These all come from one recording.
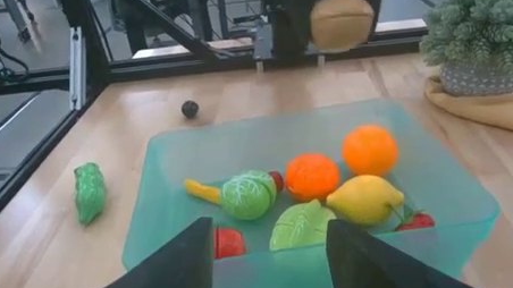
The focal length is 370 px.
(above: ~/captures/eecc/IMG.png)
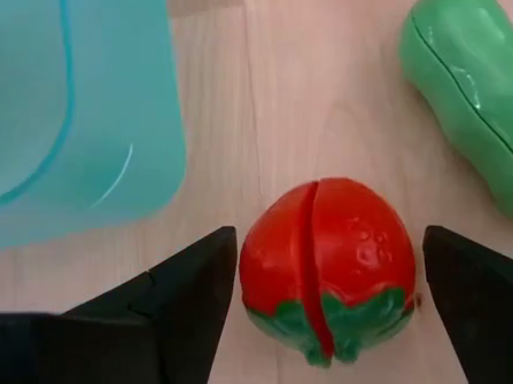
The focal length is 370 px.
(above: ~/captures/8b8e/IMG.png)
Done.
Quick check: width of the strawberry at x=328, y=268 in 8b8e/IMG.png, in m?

0.044 metres

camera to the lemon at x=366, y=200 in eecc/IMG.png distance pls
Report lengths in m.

0.309 metres

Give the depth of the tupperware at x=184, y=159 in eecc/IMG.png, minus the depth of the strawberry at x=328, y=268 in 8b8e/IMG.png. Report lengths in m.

0.312 metres

